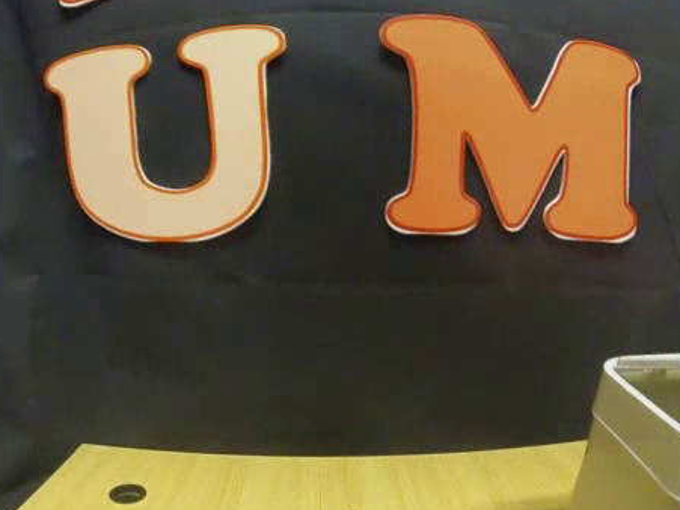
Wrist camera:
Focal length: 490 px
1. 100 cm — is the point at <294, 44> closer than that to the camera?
Yes.
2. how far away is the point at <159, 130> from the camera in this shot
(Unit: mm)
555
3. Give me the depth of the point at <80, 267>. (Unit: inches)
23.2
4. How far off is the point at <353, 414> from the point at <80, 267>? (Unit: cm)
46.2
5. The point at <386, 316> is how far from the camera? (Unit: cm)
63.3
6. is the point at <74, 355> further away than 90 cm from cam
No.
